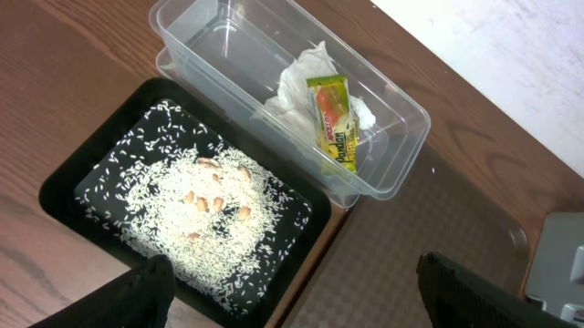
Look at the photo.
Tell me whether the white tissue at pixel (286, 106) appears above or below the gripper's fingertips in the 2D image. above
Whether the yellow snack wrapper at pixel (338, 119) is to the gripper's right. yes
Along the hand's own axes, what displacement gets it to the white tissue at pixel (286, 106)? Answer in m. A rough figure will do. left 0.01m, then down 0.03m, then forward 0.33m
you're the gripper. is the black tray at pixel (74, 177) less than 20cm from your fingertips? no
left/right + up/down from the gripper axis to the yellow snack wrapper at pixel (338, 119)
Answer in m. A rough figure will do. right 0.06m, then down 0.05m
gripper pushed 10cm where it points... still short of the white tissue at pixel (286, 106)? yes
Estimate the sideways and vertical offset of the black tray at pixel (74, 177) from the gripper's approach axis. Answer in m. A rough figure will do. left 0.25m, then down 0.08m
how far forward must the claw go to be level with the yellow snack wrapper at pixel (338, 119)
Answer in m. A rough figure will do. about 0.31m
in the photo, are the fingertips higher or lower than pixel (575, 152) lower
